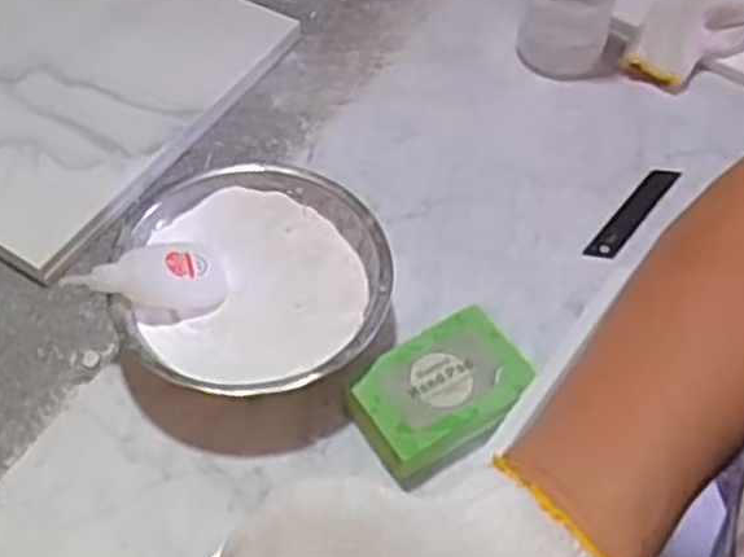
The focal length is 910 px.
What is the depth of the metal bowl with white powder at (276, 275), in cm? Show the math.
Opposite edges: (111, 297), (392, 297)
Real size ≈ 17.1 cm
Size in the image = 392 - 111 = 281 px
Depth = focal length * real size / size in the image = 910 * 17.1 / 281 = 55.4 cm
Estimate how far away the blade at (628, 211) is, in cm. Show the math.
Opposite edges: (669, 170), (595, 257)
Real size ≈ 7.6 cm
Size in the image = sqrt((669 - 595)^2 + (257 - 170)^2) = 114 px
Depth = focal length * real size / size in the image = 910 * 7.6 / 114 = 60.7 cm
